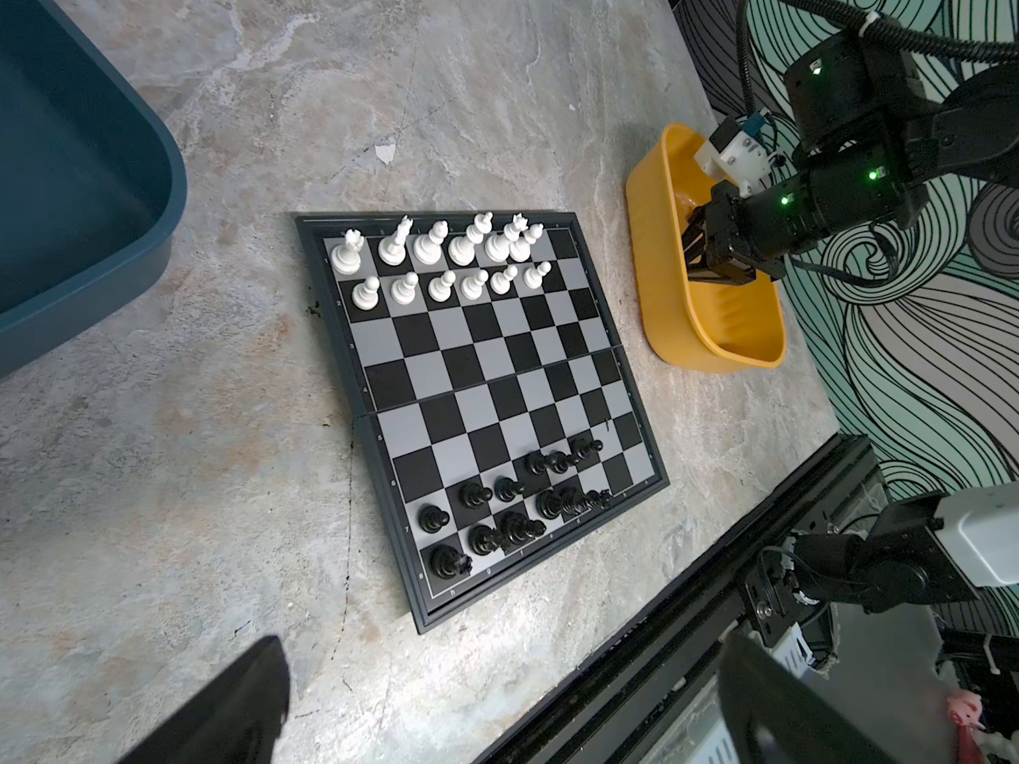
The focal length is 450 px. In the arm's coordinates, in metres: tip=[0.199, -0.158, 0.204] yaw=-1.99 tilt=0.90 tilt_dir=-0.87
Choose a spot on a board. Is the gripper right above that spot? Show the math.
Board: at (480, 394)
Going straight down, the gripper lands at: (327, 592)
Offset right in the picture ≈ 0.087 m
Offset up in the picture ≈ 0.120 m
Picture right, in the arm's axes = (cos(yaw), sin(yaw)) = (cos(-1.99), sin(-1.99)) = (-0.407, -0.913)
Picture up, in the arm's axes = (-sin(yaw), cos(yaw)) = (0.913, -0.407)
Move = offset right · picture right + offset up · picture up = 0.087 · (-0.407, -0.913) + 0.120 · (0.913, -0.407) = (0.074, -0.128) m
New position = tip + move = (0.199, -0.158) + (0.074, -0.128) = (0.273, -0.286) m
Length of the move = √(0.074² + (-0.128)²) = 0.148 m
Lined up (within 0.02 m)? 0.148 ≥ 0.02, so no
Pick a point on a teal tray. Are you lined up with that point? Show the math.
Teal tray: at (12, 194)
Going straight down, the gripper lands at: (327, 592)
Offset right in the picture ≈ -0.173 m
Offset up in the picture ≈ 0.181 m
Picture right, in the arm's axes = (cos(yaw), sin(yaw)) = (cos(-1.99), sin(-1.99)) = (-0.407, -0.913)
Picture up, in the arm's axes = (-sin(yaw), cos(yaw)) = (0.913, -0.407)
Move = offset right · picture right + offset up · picture up = -0.173 · (-0.407, -0.913) + 0.181 · (0.913, -0.407) = (0.236, 0.084) m
New position = tip + move = (0.199, -0.158) + (0.236, 0.084) = (0.435, -0.074) m
Length of the move = √(0.236² + 0.084²) = 0.251 m
Lined up (within 0.02 m)? 0.251 ≥ 0.02, so no
